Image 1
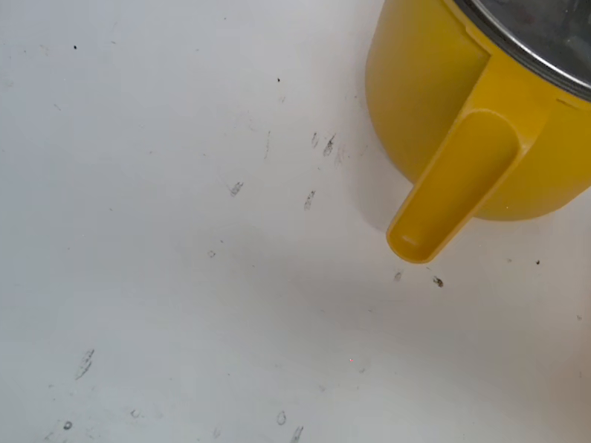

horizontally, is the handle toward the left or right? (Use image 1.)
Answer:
right
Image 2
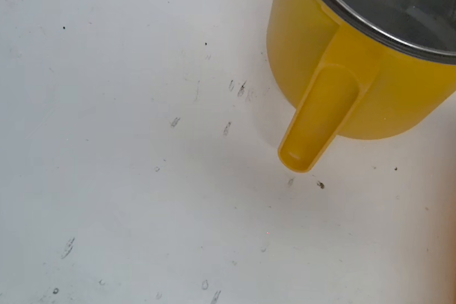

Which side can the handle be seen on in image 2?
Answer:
right
